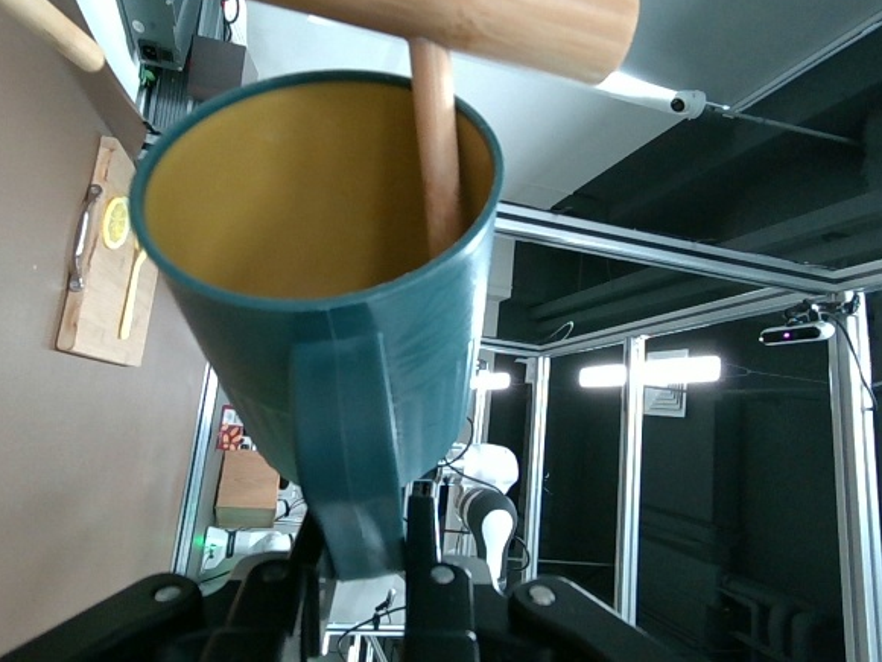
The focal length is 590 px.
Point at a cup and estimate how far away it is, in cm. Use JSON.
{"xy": [277, 206], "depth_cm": 16.4}
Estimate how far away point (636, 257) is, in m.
0.96
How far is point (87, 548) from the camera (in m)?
0.84
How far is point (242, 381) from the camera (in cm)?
11.8
